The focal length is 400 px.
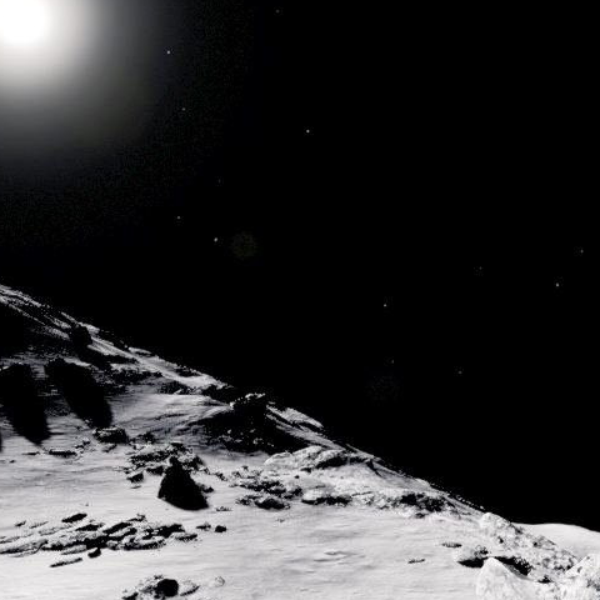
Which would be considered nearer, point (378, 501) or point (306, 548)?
point (306, 548)

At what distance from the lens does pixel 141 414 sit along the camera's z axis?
42482 mm

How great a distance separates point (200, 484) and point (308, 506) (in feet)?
24.3

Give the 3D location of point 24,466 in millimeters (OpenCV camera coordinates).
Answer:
(-19393, 12023, 28048)

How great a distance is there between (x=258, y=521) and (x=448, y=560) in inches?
367

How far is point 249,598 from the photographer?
37.2ft

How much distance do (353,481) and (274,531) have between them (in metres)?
13.3

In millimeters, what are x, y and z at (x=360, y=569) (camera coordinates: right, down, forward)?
(2300, 10353, 14875)

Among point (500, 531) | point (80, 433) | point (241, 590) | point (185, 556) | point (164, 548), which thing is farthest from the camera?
point (80, 433)

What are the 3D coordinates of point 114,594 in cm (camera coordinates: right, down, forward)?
(-531, 853, 1128)

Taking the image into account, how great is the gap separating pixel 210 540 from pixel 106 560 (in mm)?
4215

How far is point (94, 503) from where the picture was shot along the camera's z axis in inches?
901

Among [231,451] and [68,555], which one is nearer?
[68,555]

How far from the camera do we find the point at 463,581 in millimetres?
14176

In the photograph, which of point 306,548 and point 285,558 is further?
point 306,548

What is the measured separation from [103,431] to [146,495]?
15.1m

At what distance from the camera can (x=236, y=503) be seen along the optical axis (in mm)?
23342

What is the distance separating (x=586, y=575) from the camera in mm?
7595

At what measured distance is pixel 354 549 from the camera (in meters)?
17.2

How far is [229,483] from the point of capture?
89.9ft

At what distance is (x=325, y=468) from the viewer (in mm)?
35071

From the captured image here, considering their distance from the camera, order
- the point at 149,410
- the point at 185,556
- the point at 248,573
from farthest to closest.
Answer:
the point at 149,410, the point at 185,556, the point at 248,573

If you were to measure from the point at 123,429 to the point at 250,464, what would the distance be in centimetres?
1297
